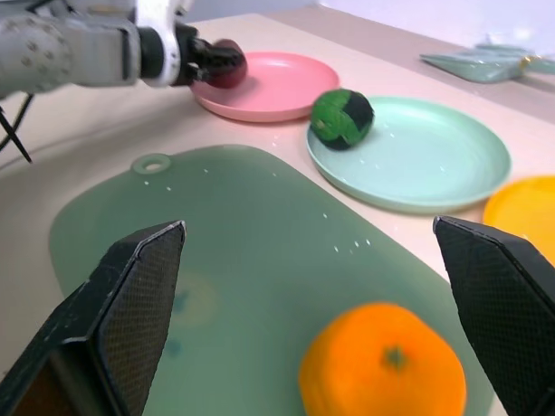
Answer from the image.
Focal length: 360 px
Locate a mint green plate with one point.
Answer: (x=435, y=161)
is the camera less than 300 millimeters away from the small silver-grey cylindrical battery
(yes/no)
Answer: Can't see any small silver-grey cylindrical battery
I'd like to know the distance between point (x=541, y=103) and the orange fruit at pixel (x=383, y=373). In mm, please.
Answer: 479 millimeters
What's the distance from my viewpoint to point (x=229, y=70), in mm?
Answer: 408 millimeters
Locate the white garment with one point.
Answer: Not in this picture
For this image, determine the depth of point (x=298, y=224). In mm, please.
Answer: 287 millimeters
